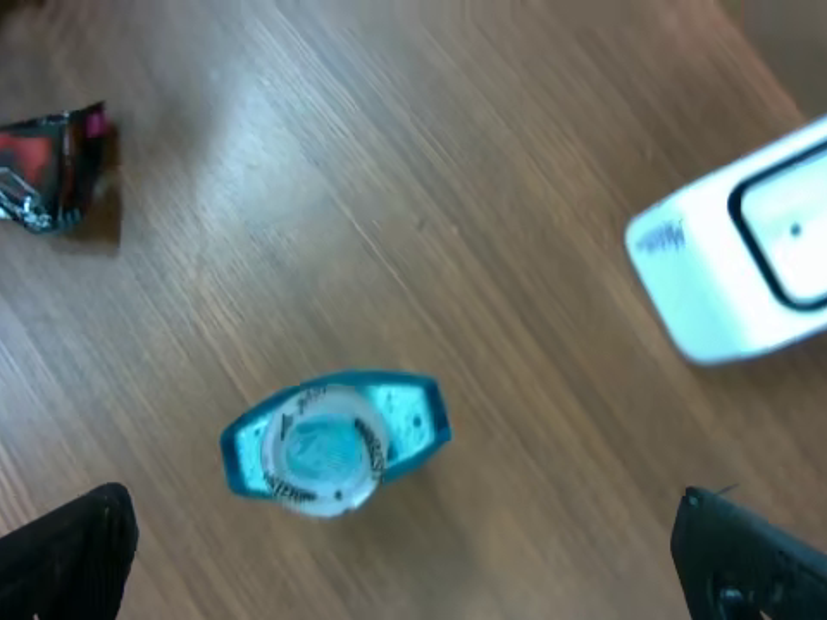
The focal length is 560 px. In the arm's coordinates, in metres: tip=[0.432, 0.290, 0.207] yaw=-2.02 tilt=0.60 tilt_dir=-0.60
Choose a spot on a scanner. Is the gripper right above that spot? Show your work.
Scanner: at (807, 226)
Going straight down, the gripper lands at: (365, 435)
Gap right in the image ≈ 0.206 m
Gap up in the image ≈ 0.103 m
Image right, in the arm's axes = (cos(yaw), sin(yaw)) = (cos(-2.02), sin(-2.02)) = (-0.434, -0.901)
Image up, in the arm's axes = (-sin(yaw), cos(yaw)) = (0.901, -0.434)
Move = gap right × image right + gap up × image up = 0.206 × (-0.434, -0.901) + 0.103 × (0.901, -0.434) = (0.003, -0.230) m
Goal = tip + move = (0.432, 0.290) + (0.003, -0.230) = (0.435, 0.060) m
Length of the move = √(0.003² + (-0.230)²) = 0.230 m
Lined up (within 0.02 m)? 0.230 ≥ 0.02, so no
